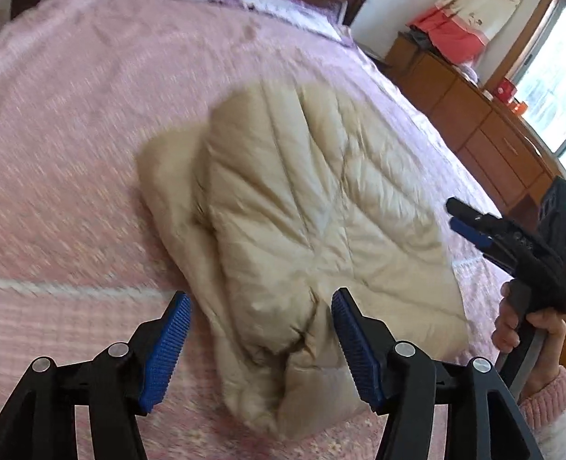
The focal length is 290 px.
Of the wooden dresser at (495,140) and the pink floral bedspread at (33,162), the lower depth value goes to the pink floral bedspread.
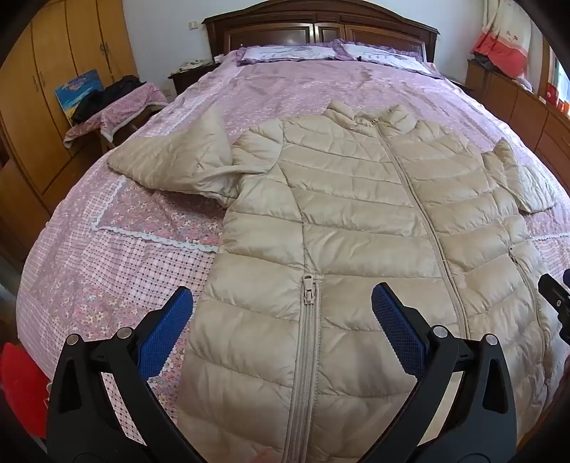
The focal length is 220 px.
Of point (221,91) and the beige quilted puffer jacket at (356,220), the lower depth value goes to the beige quilted puffer jacket at (356,220).
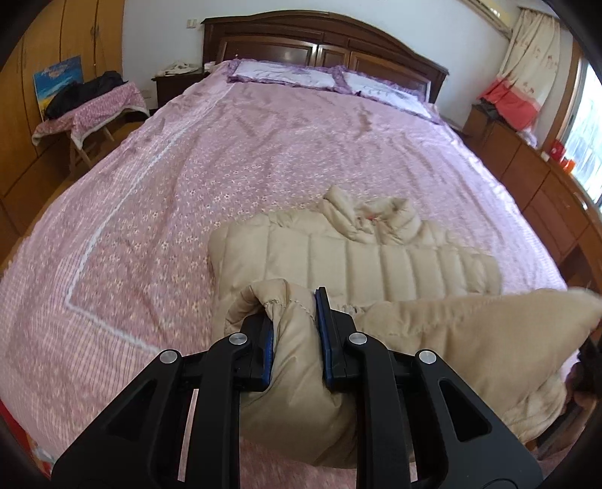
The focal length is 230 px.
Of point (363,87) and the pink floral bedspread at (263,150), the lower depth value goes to the pink floral bedspread at (263,150).
